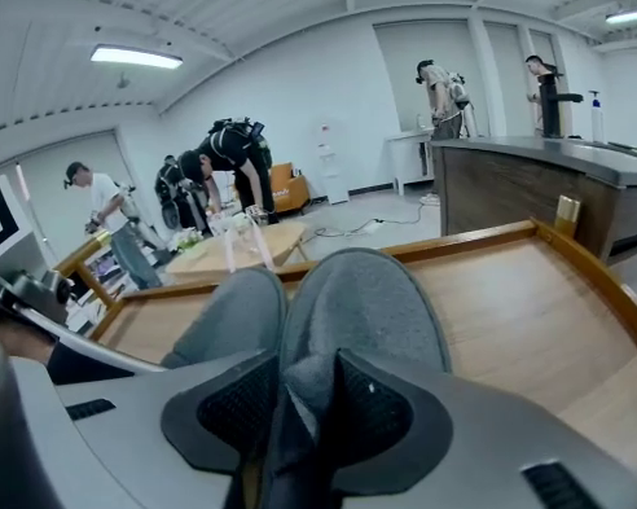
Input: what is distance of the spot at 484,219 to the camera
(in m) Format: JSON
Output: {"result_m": 0.31}
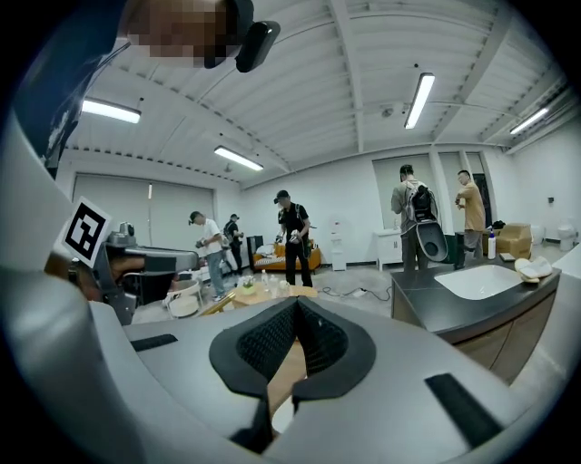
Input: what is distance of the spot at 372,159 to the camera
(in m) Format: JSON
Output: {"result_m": 2.80}
